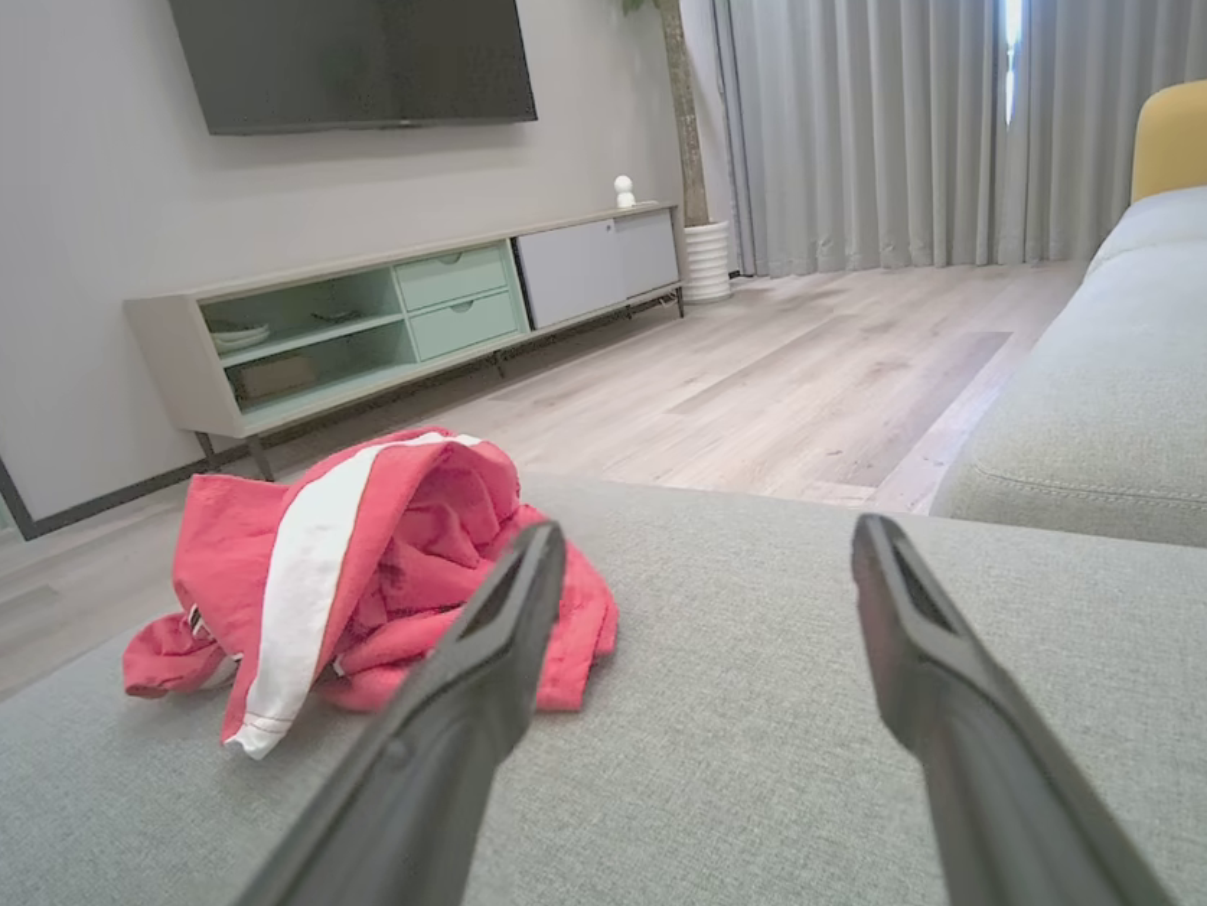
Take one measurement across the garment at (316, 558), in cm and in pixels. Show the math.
Physical span ≈ 17.5 cm
Edge pixels: (206, 687), (428, 429)
Span in the image = √((428 − 206)² + (687 − 429)²) = 340 px
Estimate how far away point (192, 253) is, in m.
1.91
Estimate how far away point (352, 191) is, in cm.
224.8
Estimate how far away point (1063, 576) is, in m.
0.35
